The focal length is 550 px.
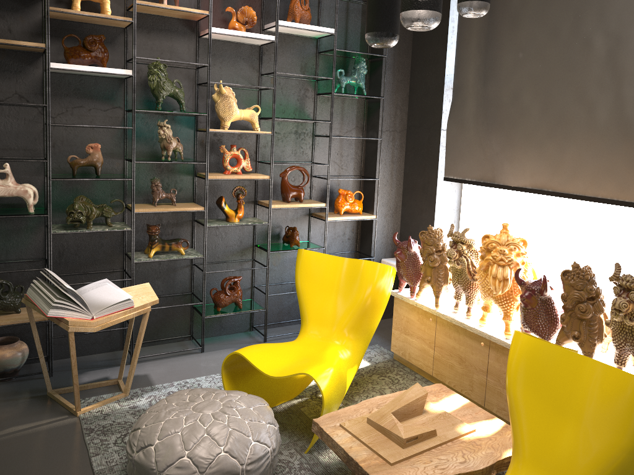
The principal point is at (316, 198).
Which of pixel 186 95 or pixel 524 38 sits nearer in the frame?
pixel 524 38

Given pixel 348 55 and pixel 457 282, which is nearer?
pixel 457 282

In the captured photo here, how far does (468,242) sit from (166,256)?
204 centimetres

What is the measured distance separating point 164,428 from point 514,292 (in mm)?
1951

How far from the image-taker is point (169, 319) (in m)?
4.12

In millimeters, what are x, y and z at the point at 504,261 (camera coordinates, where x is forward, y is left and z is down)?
(2991, -1026, 350)

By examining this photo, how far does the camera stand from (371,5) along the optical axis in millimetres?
1945

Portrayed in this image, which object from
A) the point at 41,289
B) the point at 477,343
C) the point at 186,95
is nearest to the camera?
the point at 41,289

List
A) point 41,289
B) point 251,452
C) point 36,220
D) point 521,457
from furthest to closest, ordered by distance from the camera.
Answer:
point 36,220 → point 41,289 → point 251,452 → point 521,457

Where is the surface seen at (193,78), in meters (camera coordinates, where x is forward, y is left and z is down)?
(3.98, 0.90, -0.87)

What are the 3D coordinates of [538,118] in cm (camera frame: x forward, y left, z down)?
(358, -145, -52)

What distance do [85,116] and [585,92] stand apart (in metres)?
3.19

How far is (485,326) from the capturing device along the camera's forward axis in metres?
3.27

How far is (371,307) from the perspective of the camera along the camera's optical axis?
3.26m

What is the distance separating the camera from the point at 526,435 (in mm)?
2043

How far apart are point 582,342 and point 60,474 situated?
2547 mm

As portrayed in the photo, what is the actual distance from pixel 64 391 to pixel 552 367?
276 centimetres

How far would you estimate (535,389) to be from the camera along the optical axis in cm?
207

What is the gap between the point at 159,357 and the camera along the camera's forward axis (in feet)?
12.8

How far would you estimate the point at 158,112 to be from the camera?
3623mm

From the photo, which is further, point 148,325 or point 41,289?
point 148,325

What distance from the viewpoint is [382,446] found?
7.66 ft

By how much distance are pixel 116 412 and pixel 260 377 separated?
83 centimetres
